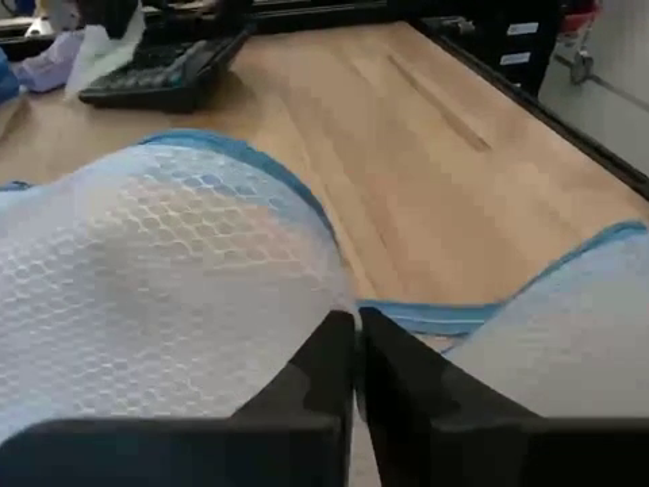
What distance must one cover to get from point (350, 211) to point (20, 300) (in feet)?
0.660

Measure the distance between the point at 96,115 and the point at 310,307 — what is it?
1.182 ft

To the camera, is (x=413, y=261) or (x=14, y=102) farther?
(x=14, y=102)

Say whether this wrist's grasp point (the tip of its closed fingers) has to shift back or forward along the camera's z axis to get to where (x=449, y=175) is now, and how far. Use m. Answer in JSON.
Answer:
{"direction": "forward", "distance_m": 0.204}

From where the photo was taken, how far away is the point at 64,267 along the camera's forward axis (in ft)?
0.361

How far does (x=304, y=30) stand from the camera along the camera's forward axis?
552 millimetres

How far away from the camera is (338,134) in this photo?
358 millimetres

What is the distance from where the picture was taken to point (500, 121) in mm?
374

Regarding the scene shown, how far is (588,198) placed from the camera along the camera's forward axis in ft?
0.961

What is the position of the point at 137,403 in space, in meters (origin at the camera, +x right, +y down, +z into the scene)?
(-0.047, 0.040, 0.107)

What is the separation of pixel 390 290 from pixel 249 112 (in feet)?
0.760

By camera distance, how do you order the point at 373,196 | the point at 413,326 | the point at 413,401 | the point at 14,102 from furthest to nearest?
the point at 14,102 → the point at 373,196 → the point at 413,326 → the point at 413,401

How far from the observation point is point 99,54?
1.322 ft

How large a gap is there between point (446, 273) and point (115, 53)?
0.368 m

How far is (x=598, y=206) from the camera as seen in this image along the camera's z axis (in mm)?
285

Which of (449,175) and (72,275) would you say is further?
(449,175)

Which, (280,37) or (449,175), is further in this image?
(280,37)

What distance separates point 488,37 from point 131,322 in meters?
0.636

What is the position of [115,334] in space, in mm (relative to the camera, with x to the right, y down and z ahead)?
(-54, 23, 111)

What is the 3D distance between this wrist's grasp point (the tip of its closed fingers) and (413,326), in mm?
113

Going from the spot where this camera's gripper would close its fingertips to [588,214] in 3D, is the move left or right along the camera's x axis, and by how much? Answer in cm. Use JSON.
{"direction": "right", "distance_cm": 16.0}

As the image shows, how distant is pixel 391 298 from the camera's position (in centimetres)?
22.9

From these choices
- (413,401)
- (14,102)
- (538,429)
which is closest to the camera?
(538,429)

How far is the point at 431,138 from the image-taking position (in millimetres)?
352

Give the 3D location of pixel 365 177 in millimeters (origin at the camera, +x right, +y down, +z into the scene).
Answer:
(29, -46, 311)

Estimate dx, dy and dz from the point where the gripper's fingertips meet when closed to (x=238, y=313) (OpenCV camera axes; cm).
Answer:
(-3.0, -0.2, 0.3)

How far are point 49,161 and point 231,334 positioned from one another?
0.300 metres
